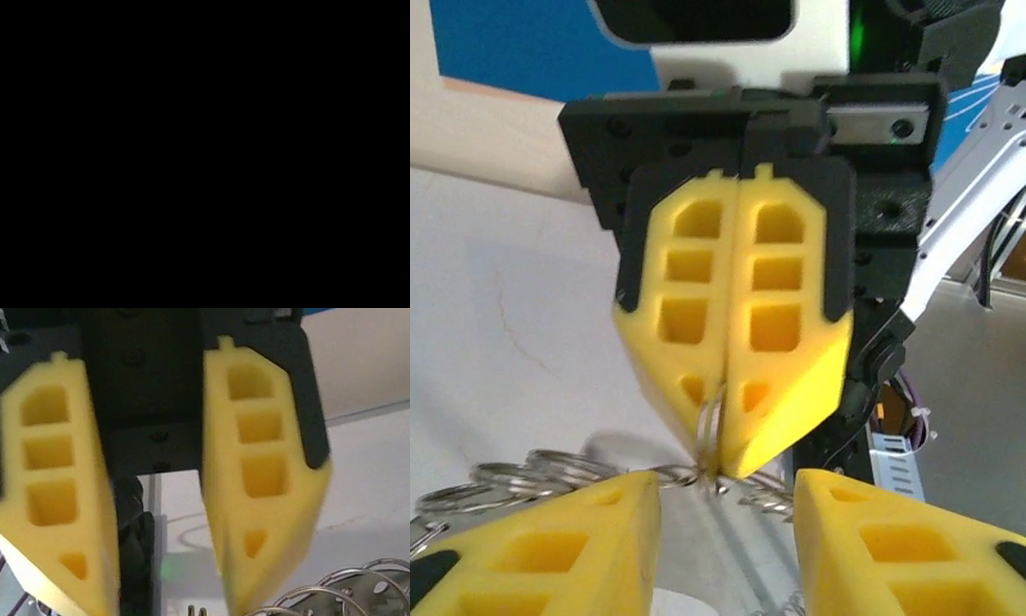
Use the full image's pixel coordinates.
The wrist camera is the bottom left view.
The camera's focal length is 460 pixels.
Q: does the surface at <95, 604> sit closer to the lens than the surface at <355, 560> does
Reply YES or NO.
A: YES.
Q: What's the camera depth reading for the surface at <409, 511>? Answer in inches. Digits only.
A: 19.8
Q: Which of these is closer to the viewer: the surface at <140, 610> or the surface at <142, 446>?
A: surface at <142, 446>
